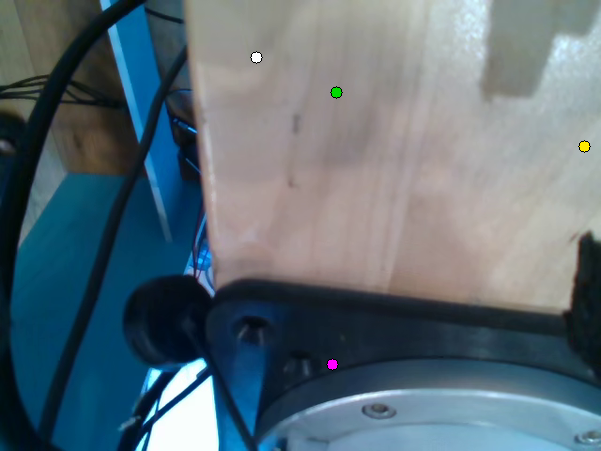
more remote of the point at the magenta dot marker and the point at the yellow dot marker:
point at the magenta dot marker
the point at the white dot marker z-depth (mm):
104
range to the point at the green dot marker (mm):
106
